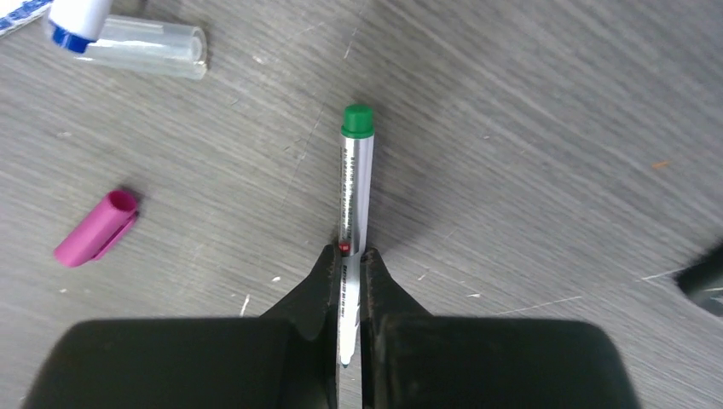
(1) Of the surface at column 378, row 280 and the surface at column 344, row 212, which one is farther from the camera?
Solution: surface at column 344, row 212
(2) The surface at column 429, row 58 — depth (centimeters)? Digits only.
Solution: 10.7
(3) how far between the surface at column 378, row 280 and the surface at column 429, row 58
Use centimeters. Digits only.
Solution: 6.6
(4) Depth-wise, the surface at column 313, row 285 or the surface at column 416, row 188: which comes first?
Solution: surface at column 313, row 285
